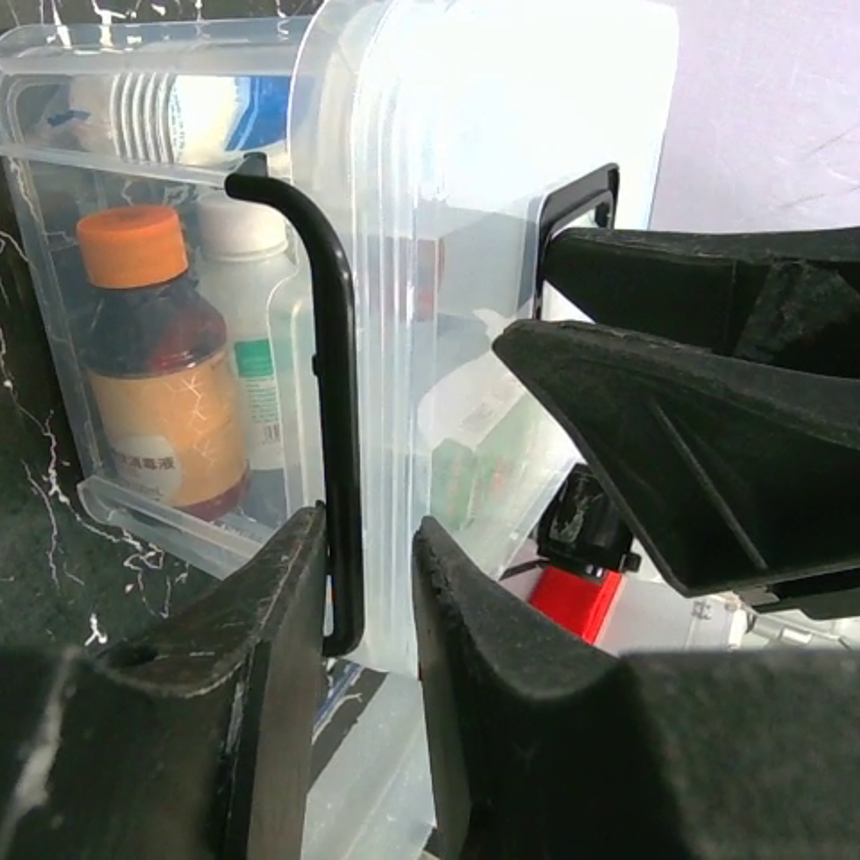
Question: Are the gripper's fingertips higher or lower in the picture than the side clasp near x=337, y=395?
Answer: Lower.

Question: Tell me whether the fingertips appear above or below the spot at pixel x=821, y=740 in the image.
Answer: Above.

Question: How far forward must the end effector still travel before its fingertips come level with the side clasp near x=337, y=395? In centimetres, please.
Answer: About 0.7 cm.

